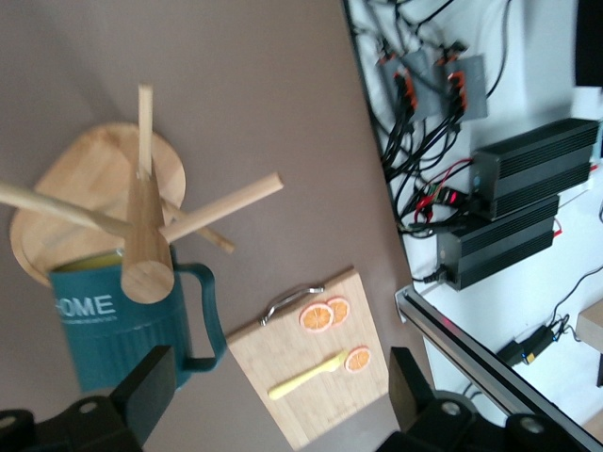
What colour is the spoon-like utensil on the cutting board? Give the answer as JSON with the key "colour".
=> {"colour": "yellow"}
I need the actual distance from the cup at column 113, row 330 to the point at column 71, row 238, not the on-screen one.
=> 0.265 metres
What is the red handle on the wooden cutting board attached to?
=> The handle is silver, not red; it's on the board's edge.
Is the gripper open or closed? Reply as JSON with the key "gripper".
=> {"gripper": "open"}
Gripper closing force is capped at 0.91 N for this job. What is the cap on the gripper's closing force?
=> 0.91 N
